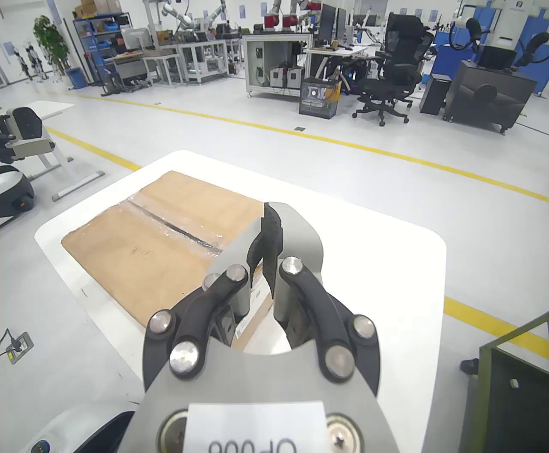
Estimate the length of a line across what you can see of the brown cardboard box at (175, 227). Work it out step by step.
Physical size ≈ 23.4 cm
Edge pixels: (100, 285), (226, 190)
Apparent size = √((226 - 100)² + (285 - 190)²) = 158 px
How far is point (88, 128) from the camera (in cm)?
284.5
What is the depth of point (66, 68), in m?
4.475
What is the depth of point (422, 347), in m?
0.328
